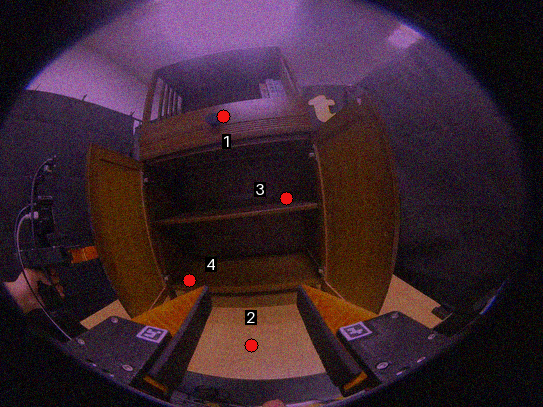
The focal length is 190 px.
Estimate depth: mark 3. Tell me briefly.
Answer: The camera is separated from mark 3 by 83.6 centimeters.
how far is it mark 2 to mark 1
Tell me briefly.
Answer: The direct distance between mark 2 and mark 1 works out to 74.7 centimeters.
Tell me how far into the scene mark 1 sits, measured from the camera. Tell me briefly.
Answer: The depth of mark 1 is 47.4 centimeters.
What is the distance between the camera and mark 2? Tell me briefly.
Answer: From the viewpoint of this photo, mark 2 is 34.4 centimeters away.
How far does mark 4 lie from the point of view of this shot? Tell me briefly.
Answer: From the viewpoint of this photo, mark 4 is 56.4 centimeters away.
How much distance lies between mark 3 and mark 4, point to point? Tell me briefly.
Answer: Measured point to point, mark 3 and mark 4 are 57.6 centimeters apart.
